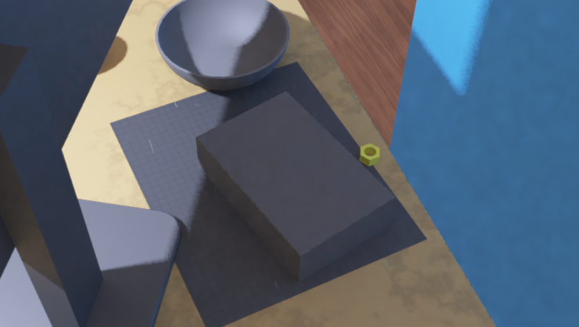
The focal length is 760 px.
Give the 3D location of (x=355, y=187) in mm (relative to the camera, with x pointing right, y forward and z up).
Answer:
(60, 696, -22)

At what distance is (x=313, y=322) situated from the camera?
2.159 ft

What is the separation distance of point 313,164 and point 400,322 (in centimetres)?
16.4

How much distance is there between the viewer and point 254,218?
69.9cm

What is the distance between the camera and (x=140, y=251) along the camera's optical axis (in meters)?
0.69

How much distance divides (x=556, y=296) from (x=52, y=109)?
86.1 cm

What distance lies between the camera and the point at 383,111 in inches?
83.26

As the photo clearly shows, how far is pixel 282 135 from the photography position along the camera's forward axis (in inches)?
28.94

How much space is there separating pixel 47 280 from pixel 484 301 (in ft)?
3.28

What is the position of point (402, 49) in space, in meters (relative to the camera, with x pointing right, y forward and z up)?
(0.338, 2.283, 0.343)

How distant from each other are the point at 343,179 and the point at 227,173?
10.8cm

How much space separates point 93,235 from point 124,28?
0.996 ft

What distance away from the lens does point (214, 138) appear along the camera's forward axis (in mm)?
730

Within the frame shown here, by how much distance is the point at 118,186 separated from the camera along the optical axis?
2.457ft

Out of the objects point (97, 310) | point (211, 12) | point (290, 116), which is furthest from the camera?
point (211, 12)

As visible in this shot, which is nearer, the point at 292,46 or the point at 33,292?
the point at 33,292

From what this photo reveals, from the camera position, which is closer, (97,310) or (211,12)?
(97,310)

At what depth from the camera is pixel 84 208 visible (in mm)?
718

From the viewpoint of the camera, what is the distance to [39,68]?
542mm

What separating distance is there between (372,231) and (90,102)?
1.114ft

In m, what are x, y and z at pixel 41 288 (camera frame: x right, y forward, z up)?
(-0.190, 0.582, -0.096)

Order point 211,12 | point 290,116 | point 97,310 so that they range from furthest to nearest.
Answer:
point 211,12, point 290,116, point 97,310
